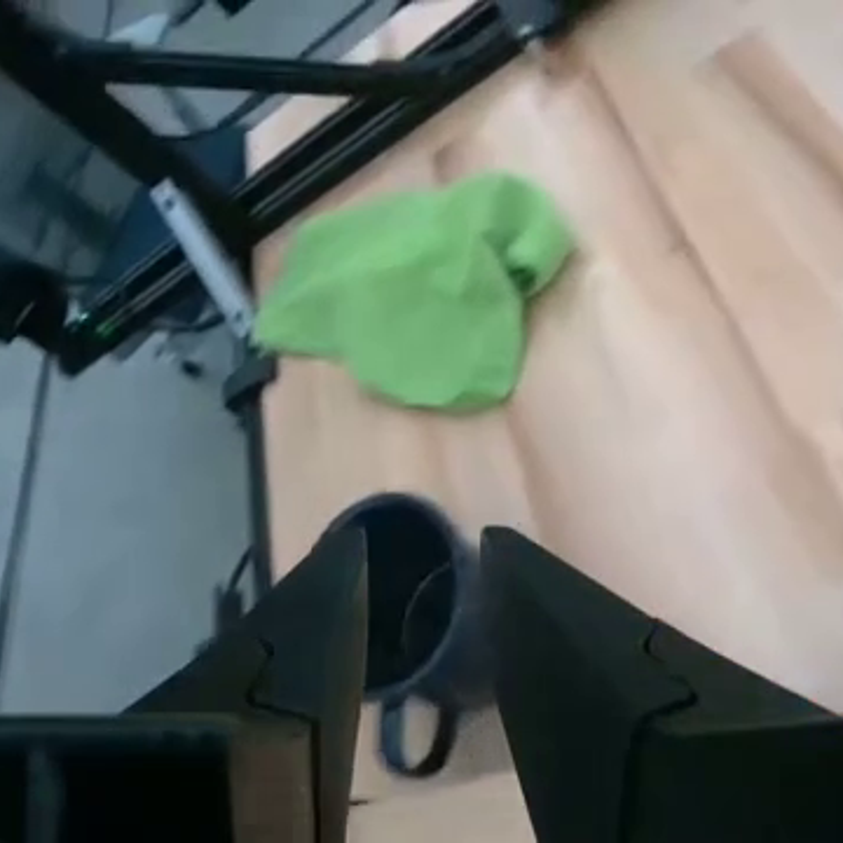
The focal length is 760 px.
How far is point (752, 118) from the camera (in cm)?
45.3
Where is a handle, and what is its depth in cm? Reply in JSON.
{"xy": [417, 769], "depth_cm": 39.8}
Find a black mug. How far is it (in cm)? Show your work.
Position in the image: (422, 558)
Edges: (390, 494), (449, 755)
Apparent size = √((449 - 390)² + (755 - 494)²) = 268 px
Physical size ≈ 14.2 cm
Depth = focal length · physical size / apparent size = 760 · 14.2 / 268 = 40.3 cm
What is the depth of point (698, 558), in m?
0.362
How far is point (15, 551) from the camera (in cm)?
250.7
